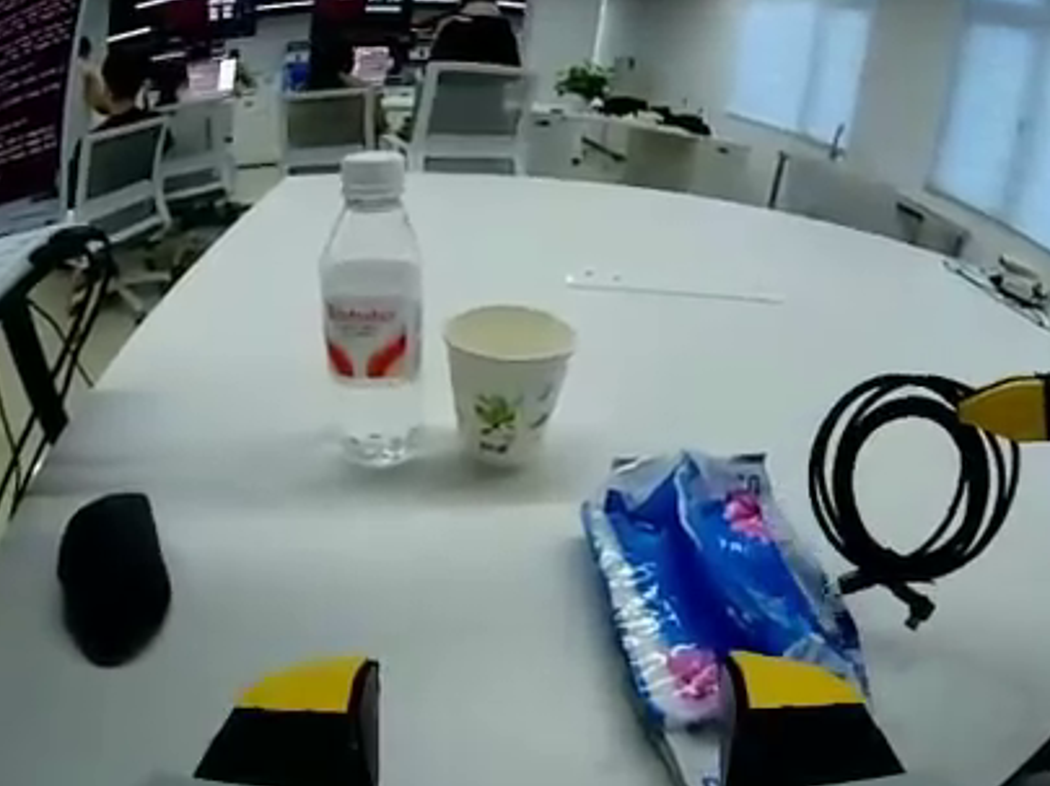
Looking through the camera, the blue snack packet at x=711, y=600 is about 23.0 centimetres away.
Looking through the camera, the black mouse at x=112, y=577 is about 19.7 centimetres away.
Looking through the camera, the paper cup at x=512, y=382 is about 28.9 centimetres away.
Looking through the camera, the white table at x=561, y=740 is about 19.8 centimetres away.
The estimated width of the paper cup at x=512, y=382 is 6.1 centimetres.
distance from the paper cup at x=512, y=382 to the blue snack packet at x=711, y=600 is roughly 14.9 centimetres
